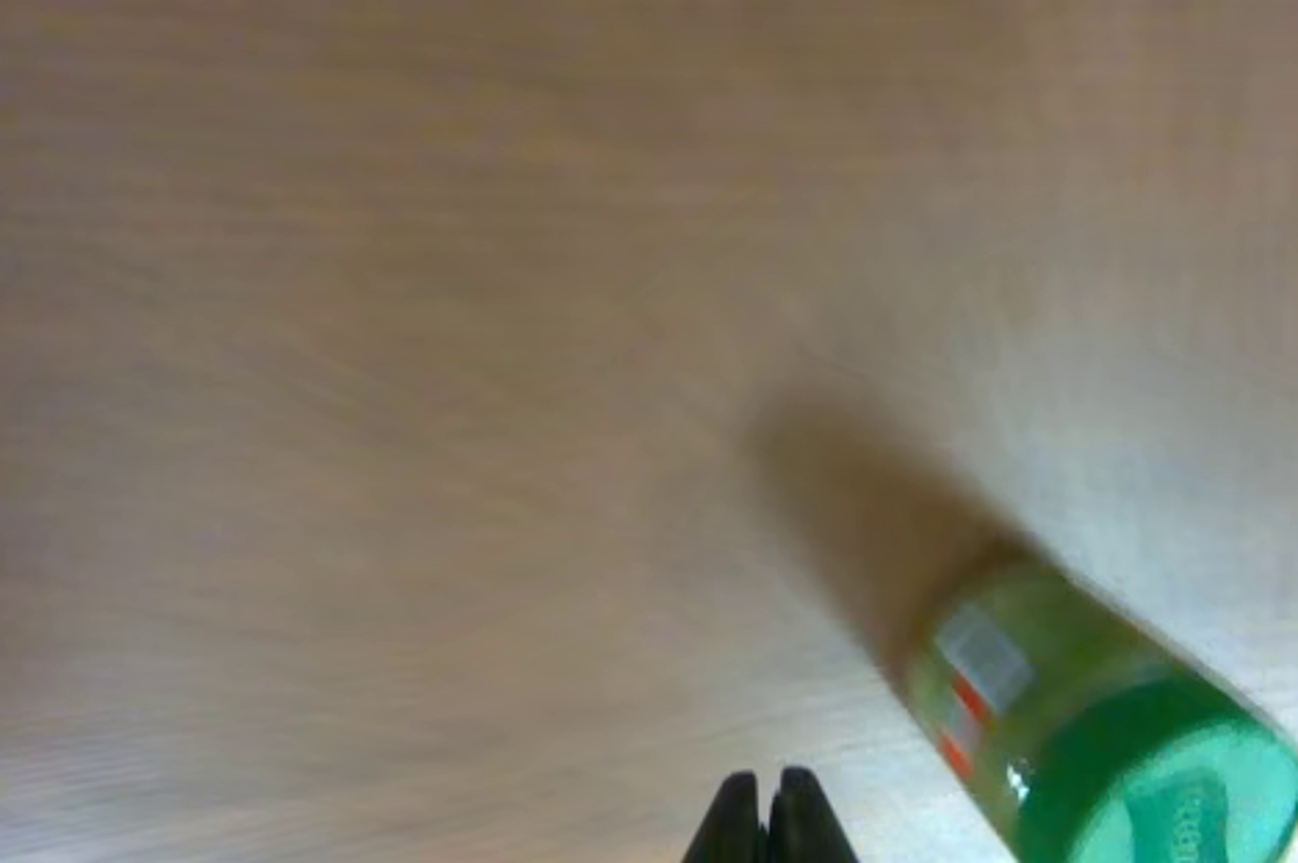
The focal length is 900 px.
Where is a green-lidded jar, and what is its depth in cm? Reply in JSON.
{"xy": [1136, 778], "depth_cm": 18.9}
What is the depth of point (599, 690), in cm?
23.7
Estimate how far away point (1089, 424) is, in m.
0.255
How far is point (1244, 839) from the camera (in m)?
0.205
